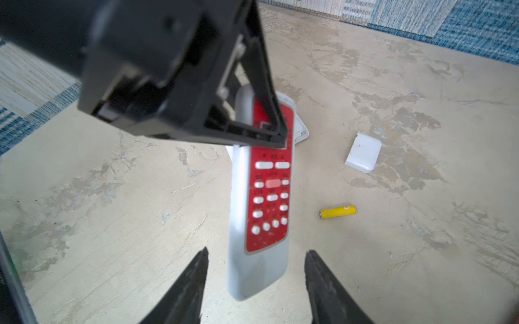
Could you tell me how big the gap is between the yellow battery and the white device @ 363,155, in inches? 2.1
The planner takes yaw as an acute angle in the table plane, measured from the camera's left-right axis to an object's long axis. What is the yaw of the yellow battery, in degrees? 7
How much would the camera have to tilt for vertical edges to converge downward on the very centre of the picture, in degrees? 28
